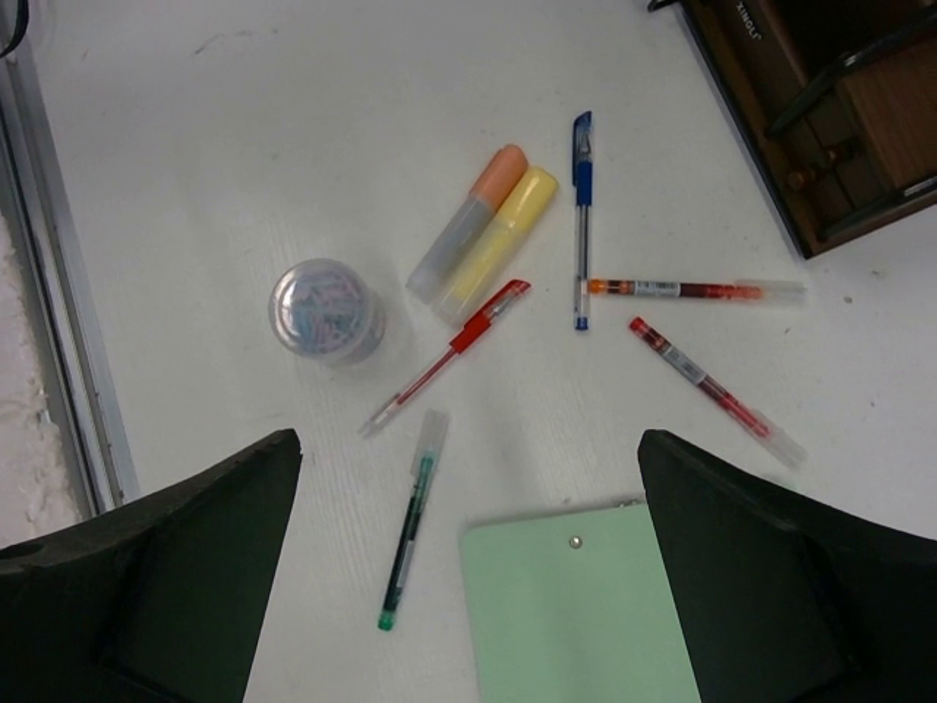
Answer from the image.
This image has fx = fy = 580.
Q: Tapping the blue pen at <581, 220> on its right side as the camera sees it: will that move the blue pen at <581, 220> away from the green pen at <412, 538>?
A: No
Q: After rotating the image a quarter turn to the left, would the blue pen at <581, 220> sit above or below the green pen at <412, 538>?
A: Above
